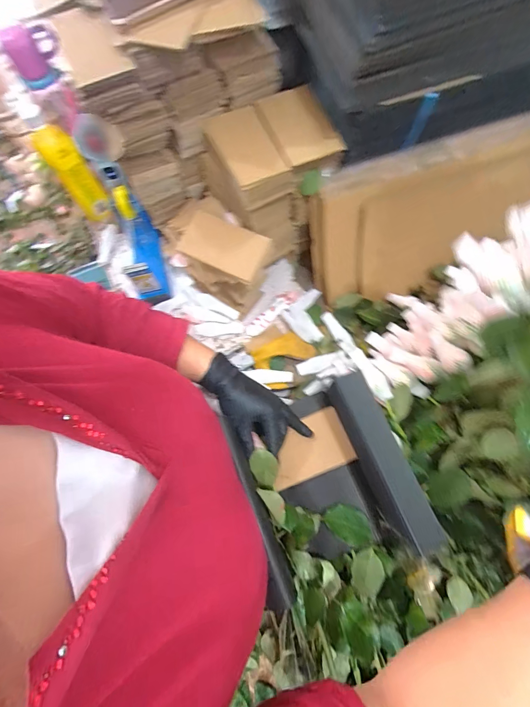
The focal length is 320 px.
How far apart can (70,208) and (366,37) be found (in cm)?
197.7

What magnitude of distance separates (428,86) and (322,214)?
8.20 inches

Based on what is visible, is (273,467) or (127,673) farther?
(273,467)

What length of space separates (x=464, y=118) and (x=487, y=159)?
82mm

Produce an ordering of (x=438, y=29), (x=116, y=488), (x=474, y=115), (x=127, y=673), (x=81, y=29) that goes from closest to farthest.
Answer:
1. (x=127, y=673)
2. (x=116, y=488)
3. (x=438, y=29)
4. (x=81, y=29)
5. (x=474, y=115)

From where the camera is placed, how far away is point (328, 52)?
47.6 cm

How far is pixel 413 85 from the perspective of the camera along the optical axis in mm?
428

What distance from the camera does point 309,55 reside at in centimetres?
48.3

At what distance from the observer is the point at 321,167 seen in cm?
49.1

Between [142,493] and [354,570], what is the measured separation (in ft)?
1.107

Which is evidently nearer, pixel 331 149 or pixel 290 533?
pixel 290 533

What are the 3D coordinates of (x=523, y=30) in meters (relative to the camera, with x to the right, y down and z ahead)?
(0.339, -0.422, 0.419)

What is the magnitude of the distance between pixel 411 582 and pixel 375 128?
0.637 m

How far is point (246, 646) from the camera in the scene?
0.244 m

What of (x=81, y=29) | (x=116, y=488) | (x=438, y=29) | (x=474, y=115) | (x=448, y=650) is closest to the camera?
(x=116, y=488)

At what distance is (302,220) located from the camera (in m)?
0.583

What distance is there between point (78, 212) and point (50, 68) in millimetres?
1514

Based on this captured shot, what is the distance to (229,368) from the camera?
420mm

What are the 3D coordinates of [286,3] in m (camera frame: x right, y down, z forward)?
(0.033, -0.524, 0.479)

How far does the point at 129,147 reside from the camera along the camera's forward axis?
0.513 meters

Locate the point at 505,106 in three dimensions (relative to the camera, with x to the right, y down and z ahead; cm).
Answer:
(38.4, -39.4, 51.1)

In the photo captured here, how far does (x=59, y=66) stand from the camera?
0.523 meters

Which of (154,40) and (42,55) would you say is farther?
(42,55)
